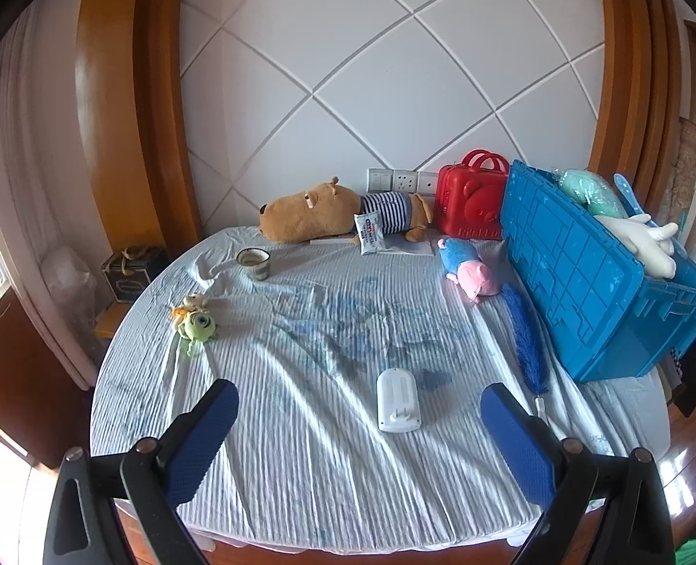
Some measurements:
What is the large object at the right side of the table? It is a blue plastic crate with various items inside.
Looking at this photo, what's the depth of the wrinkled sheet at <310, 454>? 385 mm
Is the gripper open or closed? The gripper is open, with its two fingers spread wide apart.
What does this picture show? A gripper is held over a cloth-covered table with plush toys, a cup, a red case, a white plastic device, a blue feathery duster and a blue crate full of items.
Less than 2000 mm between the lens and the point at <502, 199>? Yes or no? yes
